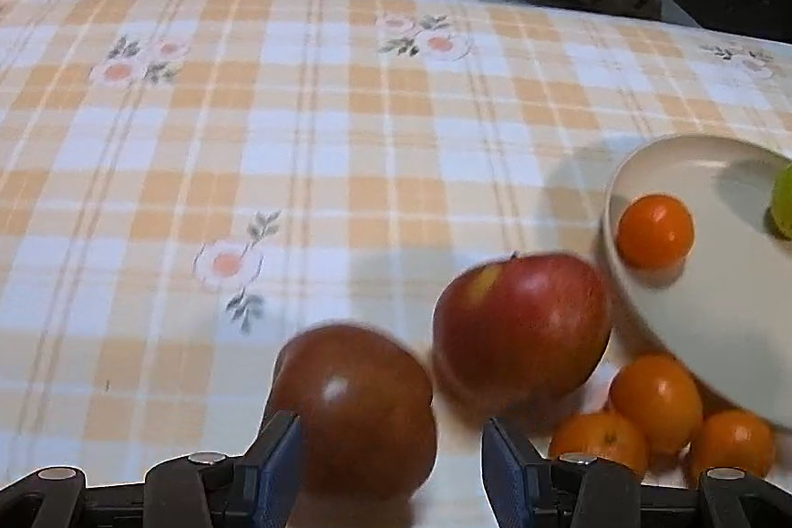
If you guide a person facing the camera toward the red apple at [522, 326] by clock directions, with 12 straight ahead, is it closer to 3 o'clock or 9 o'clock? Answer: 9 o'clock
With the orange fruit at [654, 388] in the right hand and the red apple at [522, 326] in the left, each pinched across its width, which hand has the larger gap between its fingers, right arm or left arm? Answer: left arm
Is the x-value of the orange fruit at [654, 388] larger than that of the red apple at [522, 326] in the image? Answer: yes
When sorting by increasing size, is it an error if the red apple at [522, 326] comes earlier than the orange fruit at [654, 388]? Answer: yes
